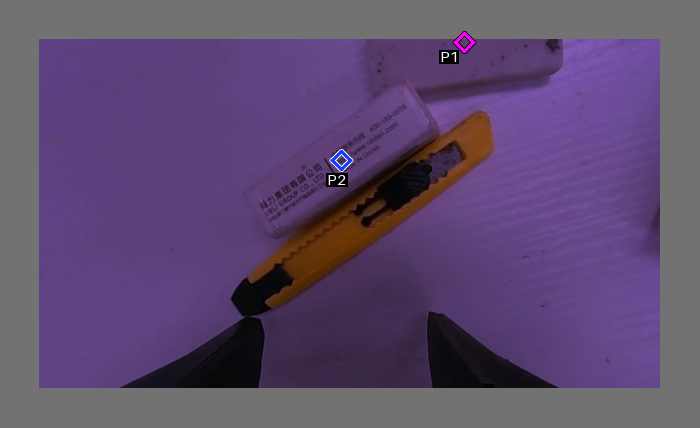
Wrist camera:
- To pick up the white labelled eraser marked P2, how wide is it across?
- 1.6 cm
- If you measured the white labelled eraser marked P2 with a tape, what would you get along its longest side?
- 5.3 cm
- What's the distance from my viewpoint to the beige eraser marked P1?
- 12.6 cm
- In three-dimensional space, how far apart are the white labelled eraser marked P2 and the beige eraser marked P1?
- 4.9 cm
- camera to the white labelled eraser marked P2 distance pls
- 12.0 cm
